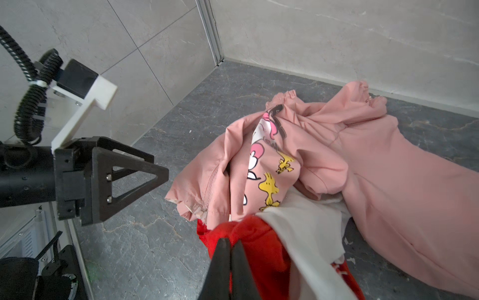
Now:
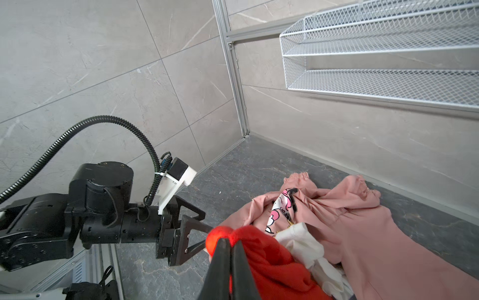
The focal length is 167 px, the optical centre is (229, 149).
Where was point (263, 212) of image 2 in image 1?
[242, 144]
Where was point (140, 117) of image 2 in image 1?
[49, 31]
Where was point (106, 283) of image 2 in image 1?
[60, 250]
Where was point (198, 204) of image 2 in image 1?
[165, 148]
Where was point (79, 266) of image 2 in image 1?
[29, 236]
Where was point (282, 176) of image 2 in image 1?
[263, 102]
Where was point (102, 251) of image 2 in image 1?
[55, 216]
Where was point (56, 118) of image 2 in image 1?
out of view
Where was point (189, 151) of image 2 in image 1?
[146, 87]
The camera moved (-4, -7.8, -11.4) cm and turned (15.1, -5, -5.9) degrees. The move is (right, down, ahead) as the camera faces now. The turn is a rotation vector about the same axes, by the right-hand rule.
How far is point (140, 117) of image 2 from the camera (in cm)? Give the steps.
Same point in image 1: (49, 31)
Lens distortion: small, but non-square pixels can throw off triangulation
Estimated depth ≈ 59.8 cm
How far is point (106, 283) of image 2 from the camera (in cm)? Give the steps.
Same point in image 1: (60, 250)
Lens distortion: small, but non-square pixels can throw off triangulation
Estimated depth ≈ 47.2 cm
